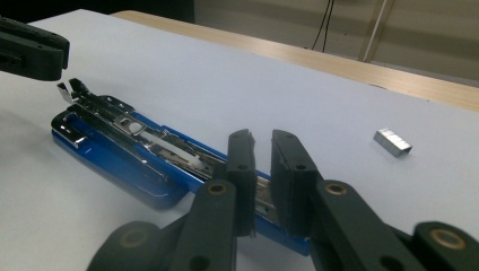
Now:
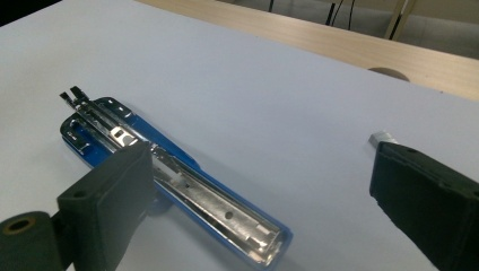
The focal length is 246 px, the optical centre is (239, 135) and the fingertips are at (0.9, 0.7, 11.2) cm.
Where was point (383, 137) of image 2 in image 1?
[387, 133]
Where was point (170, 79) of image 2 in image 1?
[169, 84]
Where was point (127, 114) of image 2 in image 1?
[127, 111]
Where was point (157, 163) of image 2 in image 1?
[171, 147]
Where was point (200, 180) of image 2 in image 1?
[221, 161]
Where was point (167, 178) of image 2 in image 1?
[184, 162]
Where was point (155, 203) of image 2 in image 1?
[165, 197]
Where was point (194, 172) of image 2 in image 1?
[213, 154]
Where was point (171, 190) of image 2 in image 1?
[189, 172]
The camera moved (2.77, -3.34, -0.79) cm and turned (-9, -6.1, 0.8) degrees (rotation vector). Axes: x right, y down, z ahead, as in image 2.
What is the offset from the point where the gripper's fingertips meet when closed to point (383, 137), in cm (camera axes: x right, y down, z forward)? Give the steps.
Match in image 1: (387, 133)
Lens distortion: small
Corrected for the turn = (387, 133) rotated by (9, 6.1, -0.8) degrees = (428, 90)
Parallax in y = 90 - 137 = -47 px
Pixels from centre = 90 - 135 = -45 px
Depth = (focal length * move down - pixels from centre * move ahead) / parallax = (246 * (-3.34) - (-45) * (-0.79)) / (-47) = (-821.64 - 35.55) / (-47) = -857.19 / (-47) = 18.2 cm
Right of the camera = (x - centre x) * depth / focal length = (383 - 239) * 18.2 / 246 = 10.7 cm
Down from the camera = (y - centre y) * depth / focal length = (137 - 135) * 18.2 / 246 = 0.1 cm
From the fingertips = (right, down, depth) - fingertips = (10.7, 0.1, 18.2) - (0.9, 0.7, 11.2) = (9.8, -0.6, 7.0) cm
Is that point where the fingertips would close? no
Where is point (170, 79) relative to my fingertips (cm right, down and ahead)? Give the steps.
Match in image 1: (169, 84)
Lens distortion: small
Corrected for the turn = (169, 84) rotated by (9, 6.1, -0.8) degrees = (193, 45)
Parallax in y = 45 - 79 = -34 px
Pixels from centre = 45 - 135 = -90 px
Depth = (focal length * move down - pixels from centre * move ahead) / parallax = (246 * (-3.34) - (-90) * (-0.79)) / (-34) = (-821.64 - 71.1) / (-34) = -892.74 / (-34) = 26.3 cm
Right of the camera = (x - centre x) * depth / focal length = (170 - 239) * 26.3 / 246 = -7.4 cm
Down from the camera = (y - centre y) * depth / focal length = (79 - 135) * 26.3 / 246 = -6.0 cm
From the fingertips = (right, down, depth) - fingertips = (-7.4, -6.0, 26.3) - (0.9, 0.7, 11.2) = (-8.3, -6.7, 15.1) cm
Is that point where the fingertips would close? no
